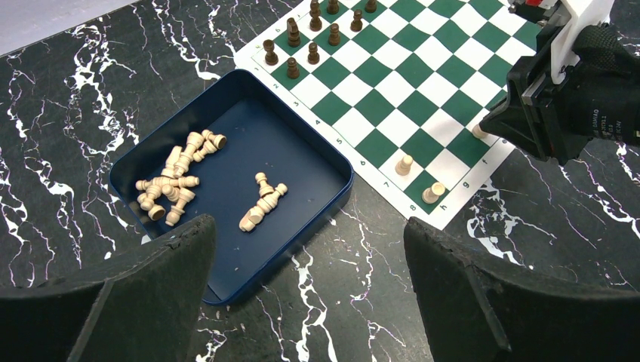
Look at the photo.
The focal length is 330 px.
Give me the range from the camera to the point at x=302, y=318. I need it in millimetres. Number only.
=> 323
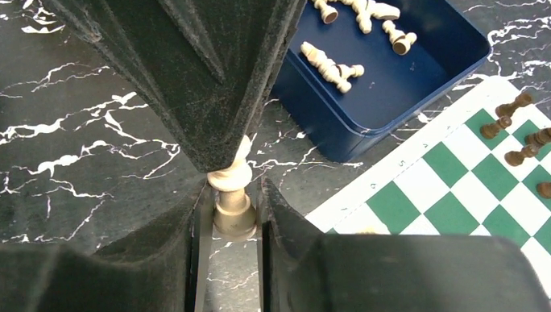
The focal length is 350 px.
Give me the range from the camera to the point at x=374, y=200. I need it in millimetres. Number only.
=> 304
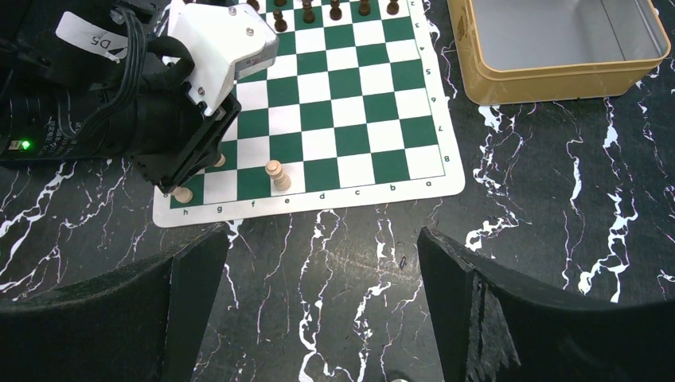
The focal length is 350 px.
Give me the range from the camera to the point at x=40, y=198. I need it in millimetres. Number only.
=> 386
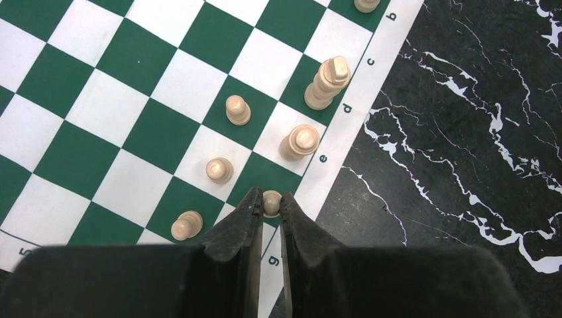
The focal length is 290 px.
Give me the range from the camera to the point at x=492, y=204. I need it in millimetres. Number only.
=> 197
